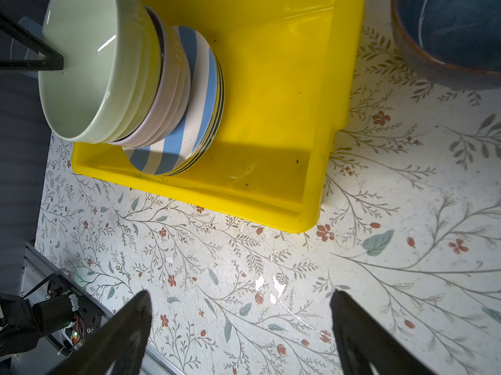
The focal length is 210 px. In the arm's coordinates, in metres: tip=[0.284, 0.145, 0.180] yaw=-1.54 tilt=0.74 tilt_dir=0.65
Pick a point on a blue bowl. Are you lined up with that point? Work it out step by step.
Blue bowl: at (473, 32)
Where the gripper would land if lowered straight down: (309, 245)
Gap right in the image ≈ 0.149 m
Gap up in the image ≈ 0.182 m
Image right, in the arm's axes = (cos(yaw), sin(yaw)) = (cos(-1.54), sin(-1.54)) = (0.031, -1.000)
Image up, in the arm's axes = (-sin(yaw), cos(yaw)) = (1.000, 0.031)
Move = gap right × image right + gap up × image up = 0.149 × (0.031, -1.000) + 0.182 × (1.000, 0.031) = (0.187, -0.143) m
Target = tip + move = (0.284, 0.145) + (0.187, -0.143) = (0.471, 0.002) m
Distance to move = √(0.187² + (-0.143)²) = 0.235 m
Lined up (within 0.02 m)? 0.235 ≥ 0.02, so no
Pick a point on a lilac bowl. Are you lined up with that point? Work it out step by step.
Lilac bowl: at (171, 97)
Where the gripper would land if lowered straight down: (309, 245)
Gap right in the image ≈ -0.128 m
Gap up in the image ≈ 0.157 m
Image right, in the arm's axes = (cos(yaw), sin(yaw)) = (cos(-1.54), sin(-1.54)) = (0.031, -1.000)
Image up, in the arm's axes = (-sin(yaw), cos(yaw)) = (1.000, 0.031)
Move = gap right × image right + gap up × image up = -0.128 × (0.031, -1.000) + 0.157 × (1.000, 0.031) = (0.153, 0.133) m
Target = tip + move = (0.284, 0.145) + (0.153, 0.133) = (0.437, 0.278) m
Distance to move = √(0.153² + 0.133²) = 0.203 m
Lined up (within 0.02 m)? 0.203 ≥ 0.02, so no
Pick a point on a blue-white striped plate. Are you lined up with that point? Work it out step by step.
Blue-white striped plate: at (174, 149)
Where the gripper would land if lowered straight down: (309, 245)
Gap right in the image ≈ -0.168 m
Gap up in the image ≈ 0.117 m
Image right, in the arm's axes = (cos(yaw), sin(yaw)) = (cos(-1.54), sin(-1.54)) = (0.031, -1.000)
Image up, in the arm's axes = (-sin(yaw), cos(yaw)) = (1.000, 0.031)
Move = gap right × image right + gap up × image up = -0.168 × (0.031, -1.000) + 0.117 × (1.000, 0.031) = (0.112, 0.172) m
Target = tip + move = (0.284, 0.145) + (0.112, 0.172) = (0.396, 0.317) m
Distance to move = √(0.112² + 0.172²) = 0.205 m
Lined up (within 0.02 m)? 0.205 ≥ 0.02, so no
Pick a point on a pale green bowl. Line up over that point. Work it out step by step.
Pale green bowl: at (83, 65)
Where the gripper would land if lowered straight down: (309, 245)
Gap right in the image ≈ -0.232 m
Gap up in the image ≈ 0.203 m
Image right, in the arm's axes = (cos(yaw), sin(yaw)) = (cos(-1.54), sin(-1.54)) = (0.031, -1.000)
Image up, in the arm's axes = (-sin(yaw), cos(yaw)) = (1.000, 0.031)
Move = gap right × image right + gap up × image up = -0.232 × (0.031, -1.000) + 0.203 × (1.000, 0.031) = (0.196, 0.238) m
Target = tip + move = (0.284, 0.145) + (0.196, 0.238) = (0.480, 0.383) m
Distance to move = √(0.196² + 0.238²) = 0.308 m
Already lined up (within 0.02 m)? 0.308 ≥ 0.02, so no
